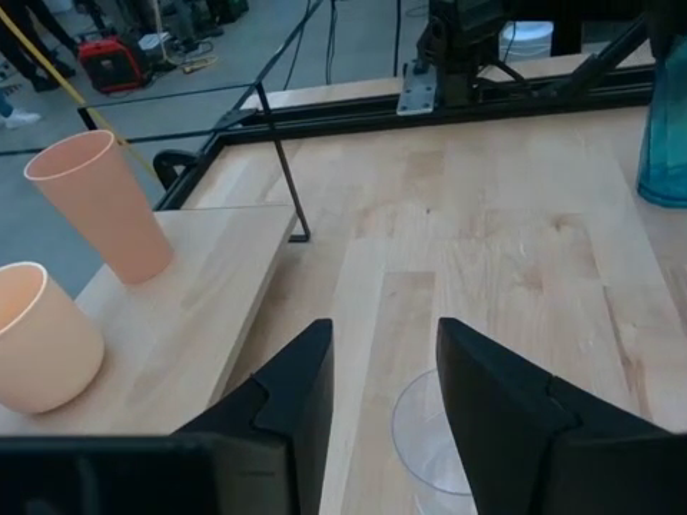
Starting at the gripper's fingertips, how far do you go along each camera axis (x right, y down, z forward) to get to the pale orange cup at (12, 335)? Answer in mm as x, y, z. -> (-224, 28, 186)
